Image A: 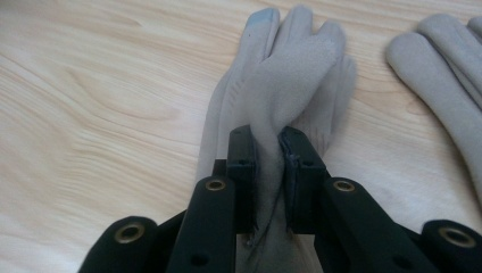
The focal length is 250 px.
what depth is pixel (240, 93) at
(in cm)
about 13.1 cm

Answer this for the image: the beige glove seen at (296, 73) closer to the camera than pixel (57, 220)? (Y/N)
Y

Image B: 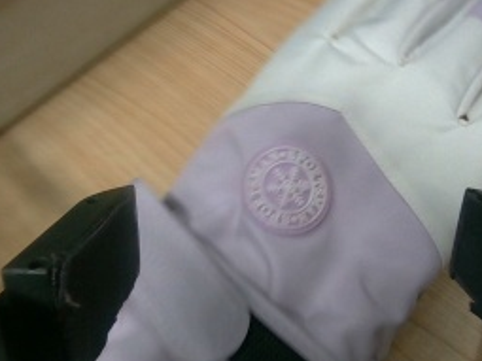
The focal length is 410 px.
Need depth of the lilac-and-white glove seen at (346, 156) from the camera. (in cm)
about 13.3 cm

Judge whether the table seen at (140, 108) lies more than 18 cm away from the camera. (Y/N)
Y

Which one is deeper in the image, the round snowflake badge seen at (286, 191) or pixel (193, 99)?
pixel (193, 99)

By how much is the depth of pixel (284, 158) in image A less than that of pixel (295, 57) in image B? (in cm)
7.0 cm

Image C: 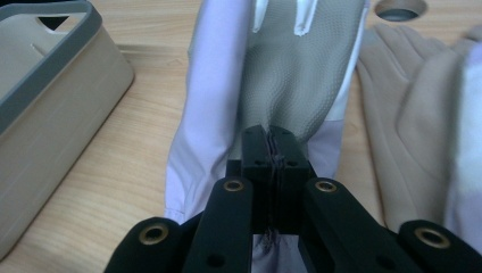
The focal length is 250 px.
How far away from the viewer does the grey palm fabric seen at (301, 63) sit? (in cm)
about 14.5 cm

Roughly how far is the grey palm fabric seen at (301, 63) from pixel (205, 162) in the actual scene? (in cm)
about 8.0 cm

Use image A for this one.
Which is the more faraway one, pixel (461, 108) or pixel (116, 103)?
pixel (116, 103)

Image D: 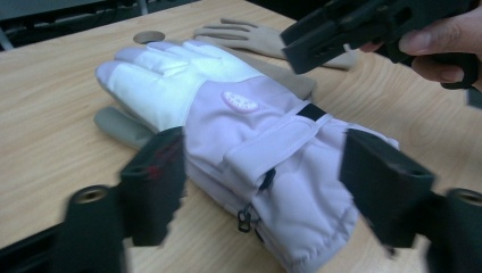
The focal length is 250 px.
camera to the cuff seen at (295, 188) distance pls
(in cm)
about 14.6 cm

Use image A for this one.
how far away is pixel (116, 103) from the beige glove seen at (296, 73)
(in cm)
about 12.0 cm

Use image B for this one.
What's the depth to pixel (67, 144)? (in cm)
about 26.4 cm

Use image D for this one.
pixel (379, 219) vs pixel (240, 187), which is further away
pixel (240, 187)

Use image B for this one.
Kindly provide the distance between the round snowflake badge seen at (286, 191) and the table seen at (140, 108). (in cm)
about 16.7 cm

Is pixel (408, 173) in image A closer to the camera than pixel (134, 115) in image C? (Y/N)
Y

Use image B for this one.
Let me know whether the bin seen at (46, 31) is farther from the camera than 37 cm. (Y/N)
N

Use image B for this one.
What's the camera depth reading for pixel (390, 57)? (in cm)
about 14.4 cm

